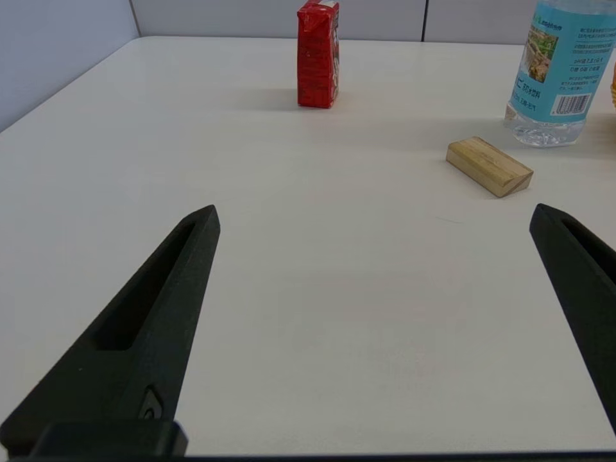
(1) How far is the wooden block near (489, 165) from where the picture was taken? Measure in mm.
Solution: 294 mm
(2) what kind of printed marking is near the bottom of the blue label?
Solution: a barcode
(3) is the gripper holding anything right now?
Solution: no, it's empty
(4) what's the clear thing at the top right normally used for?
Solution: holding a drink
